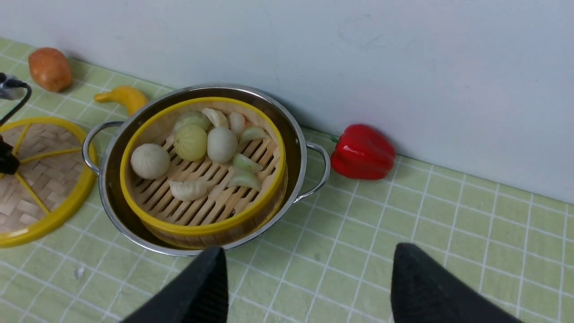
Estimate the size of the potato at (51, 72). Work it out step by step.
Physical size ≈ 8.0 cm
Opposite edges: (39, 48), (60, 90)
Size in pixels = sqrt((60 - 39)^2 + (90 - 48)^2) = 47 px
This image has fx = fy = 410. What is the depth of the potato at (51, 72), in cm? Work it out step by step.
Depth = focal length * physical size / size in pixels = 410 * 8.0 / 47 = 69.8 cm
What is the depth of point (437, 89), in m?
0.507
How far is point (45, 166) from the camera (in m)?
0.617
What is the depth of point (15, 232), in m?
0.570
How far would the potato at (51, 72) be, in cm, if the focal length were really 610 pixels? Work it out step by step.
Depth = focal length * physical size / size in pixels = 610 * 8.0 / 47 = 103.8 cm
